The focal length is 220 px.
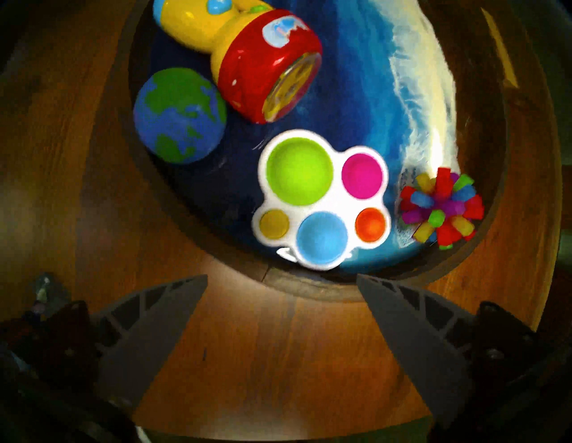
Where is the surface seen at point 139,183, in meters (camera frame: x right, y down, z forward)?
(-0.130, -0.033, 0.186)

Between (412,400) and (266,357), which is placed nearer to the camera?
(266,357)

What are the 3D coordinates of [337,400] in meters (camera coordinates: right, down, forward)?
(0.067, 0.221, 0.236)

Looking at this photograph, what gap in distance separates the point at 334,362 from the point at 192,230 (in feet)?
0.698

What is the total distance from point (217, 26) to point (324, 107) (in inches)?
4.43

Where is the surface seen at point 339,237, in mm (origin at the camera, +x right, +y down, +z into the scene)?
(52, 16, 195)

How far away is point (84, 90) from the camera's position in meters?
0.169

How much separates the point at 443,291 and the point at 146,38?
1.389 ft

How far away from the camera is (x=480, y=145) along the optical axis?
23.3cm

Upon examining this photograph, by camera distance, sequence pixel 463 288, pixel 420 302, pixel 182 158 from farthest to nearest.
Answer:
pixel 463 288
pixel 182 158
pixel 420 302

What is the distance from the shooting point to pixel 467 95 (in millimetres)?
227

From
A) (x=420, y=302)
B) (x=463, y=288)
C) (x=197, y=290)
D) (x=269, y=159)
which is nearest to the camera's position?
(x=420, y=302)

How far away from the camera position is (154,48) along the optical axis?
0.167m

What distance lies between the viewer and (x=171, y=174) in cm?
17.5

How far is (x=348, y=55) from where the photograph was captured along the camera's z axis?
198 millimetres

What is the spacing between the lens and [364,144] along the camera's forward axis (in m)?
0.207

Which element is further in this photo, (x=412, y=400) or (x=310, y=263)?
(x=412, y=400)

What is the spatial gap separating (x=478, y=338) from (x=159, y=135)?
6.91 inches

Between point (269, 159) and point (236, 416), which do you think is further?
point (236, 416)

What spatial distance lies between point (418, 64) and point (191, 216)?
0.941ft

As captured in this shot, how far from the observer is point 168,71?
122 millimetres

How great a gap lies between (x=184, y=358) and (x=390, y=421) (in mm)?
308

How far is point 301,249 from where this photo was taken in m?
0.193
